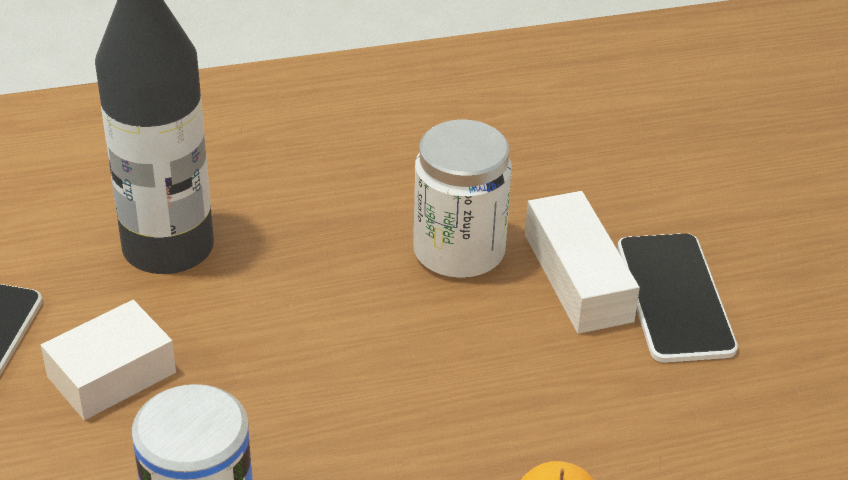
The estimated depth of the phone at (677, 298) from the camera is 4.0 ft.
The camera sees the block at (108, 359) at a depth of 3.7 ft.
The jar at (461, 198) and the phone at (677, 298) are 0.6 ft apart.
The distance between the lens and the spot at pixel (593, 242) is 4.0 ft.
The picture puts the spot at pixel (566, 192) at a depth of 4.4 ft.
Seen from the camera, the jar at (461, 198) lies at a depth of 3.9 ft.
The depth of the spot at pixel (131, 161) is 3.9 ft.
